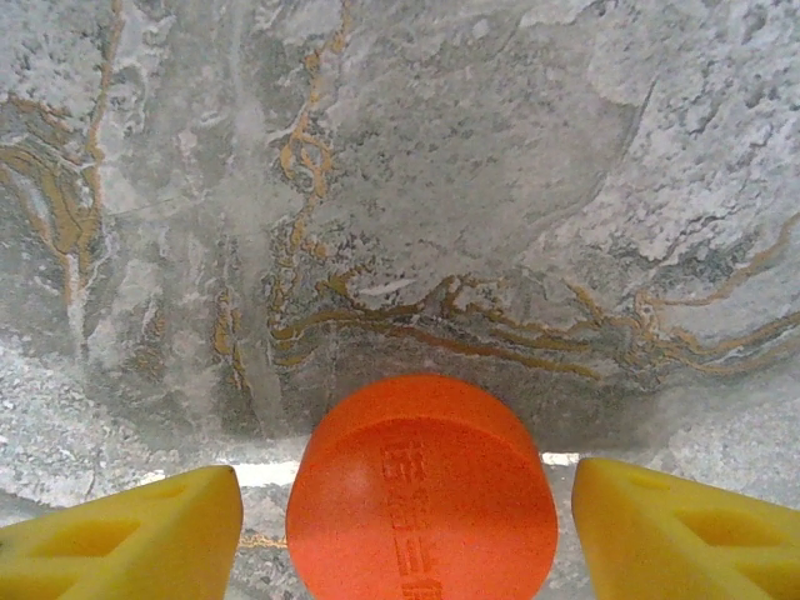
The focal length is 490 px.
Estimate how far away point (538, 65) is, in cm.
8.5
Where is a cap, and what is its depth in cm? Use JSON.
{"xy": [423, 475], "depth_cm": 8.4}
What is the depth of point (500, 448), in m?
0.08
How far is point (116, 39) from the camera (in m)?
0.09
